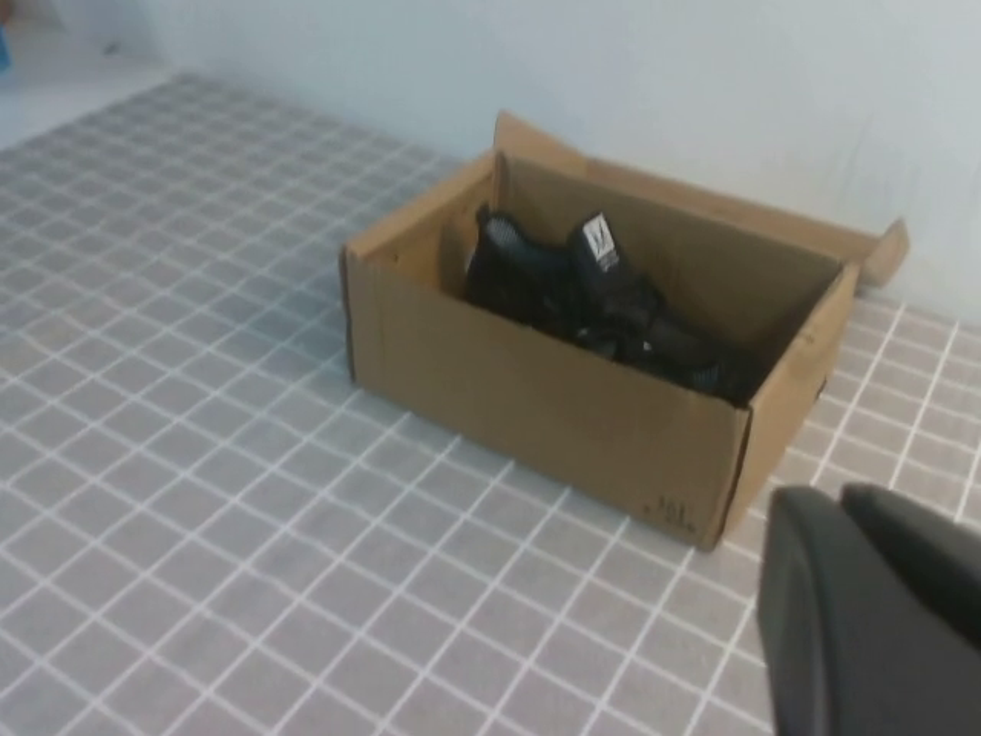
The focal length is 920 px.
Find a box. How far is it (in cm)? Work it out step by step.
Pixel: (768, 276)
Opposite edges: (412, 200), (817, 392)
Apparent span = sqrt((817 - 412)**2 + (392 - 200)**2) = 448 px
Real span ~ 34.4 cm
Distance = focal length * real span / apparent span = 920 * 34.4 / 448 = 70.6 cm
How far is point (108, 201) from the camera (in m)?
0.983
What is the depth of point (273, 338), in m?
0.800
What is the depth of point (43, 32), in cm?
138.7
